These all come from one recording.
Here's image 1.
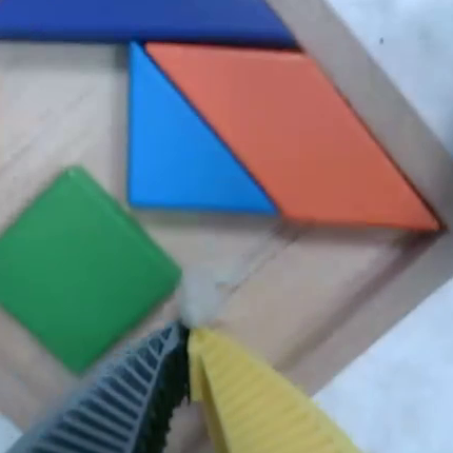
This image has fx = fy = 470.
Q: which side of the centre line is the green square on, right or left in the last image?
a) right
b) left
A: b) left
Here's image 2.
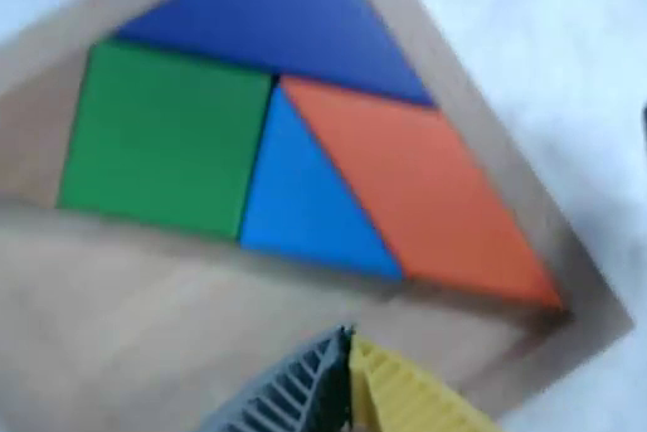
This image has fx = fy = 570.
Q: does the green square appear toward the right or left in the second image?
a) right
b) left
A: b) left
